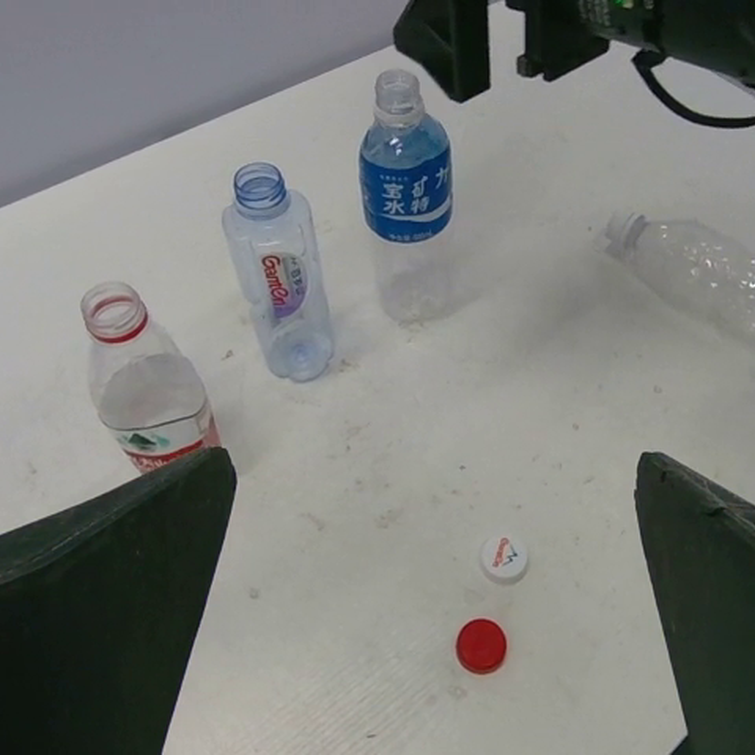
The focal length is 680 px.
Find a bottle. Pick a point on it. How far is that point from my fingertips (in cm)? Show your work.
Where the fingertips would meet: at (432, 463), depth: about 14.9 cm
Bottle: at (266, 219), depth: about 40.8 cm
Ahead = object depth - fingertip depth = 40.8 - 14.9 = 25.9 cm
Right of the fingertips: about -10.8 cm
Down from the fingertips: about -11.7 cm
Straight-line distance = sqrt(ahead^2 + right^2 + down^2) = sqrt(25.9^2 + (-10.8)^2 + (-11.7)^2) = 30.4 cm
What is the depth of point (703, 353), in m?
0.569
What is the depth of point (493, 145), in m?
0.709
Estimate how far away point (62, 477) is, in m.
0.485
